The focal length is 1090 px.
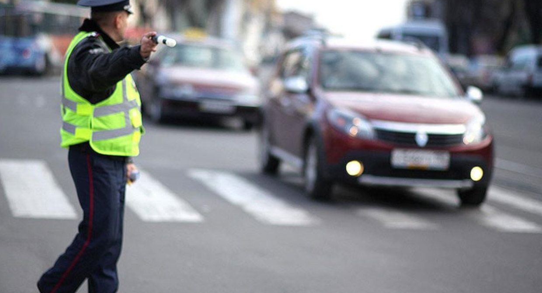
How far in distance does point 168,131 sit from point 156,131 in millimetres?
285

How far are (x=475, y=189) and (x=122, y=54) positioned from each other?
665 centimetres

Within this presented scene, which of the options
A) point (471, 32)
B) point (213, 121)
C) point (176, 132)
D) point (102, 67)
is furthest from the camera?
point (471, 32)

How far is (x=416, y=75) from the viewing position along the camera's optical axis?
469 inches

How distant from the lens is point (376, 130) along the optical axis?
10.5m

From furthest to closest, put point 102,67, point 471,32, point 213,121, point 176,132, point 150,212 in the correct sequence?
point 471,32
point 213,121
point 176,132
point 150,212
point 102,67

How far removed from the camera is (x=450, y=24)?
6935 cm

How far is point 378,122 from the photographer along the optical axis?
412 inches

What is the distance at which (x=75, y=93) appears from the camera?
17.9 ft

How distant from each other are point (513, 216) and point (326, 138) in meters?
1.99

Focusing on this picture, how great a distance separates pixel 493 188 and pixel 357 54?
2.48 meters

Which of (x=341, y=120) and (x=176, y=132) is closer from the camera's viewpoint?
(x=341, y=120)

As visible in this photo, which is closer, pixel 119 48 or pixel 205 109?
pixel 119 48

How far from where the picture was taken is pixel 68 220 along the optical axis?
360 inches

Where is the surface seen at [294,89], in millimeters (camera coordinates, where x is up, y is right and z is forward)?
(605, 255, 11681)

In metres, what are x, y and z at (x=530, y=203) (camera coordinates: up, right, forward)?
(-0.61, 2.79, 11.76)

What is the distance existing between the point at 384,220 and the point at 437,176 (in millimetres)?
813

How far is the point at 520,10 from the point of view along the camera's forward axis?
73.3m

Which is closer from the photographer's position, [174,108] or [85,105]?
[85,105]

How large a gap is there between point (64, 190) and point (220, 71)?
10.4 metres

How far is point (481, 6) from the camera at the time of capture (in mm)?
70491

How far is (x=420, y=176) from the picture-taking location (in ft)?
34.2

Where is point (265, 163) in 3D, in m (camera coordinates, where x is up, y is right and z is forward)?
(-0.21, -0.07, 13.52)
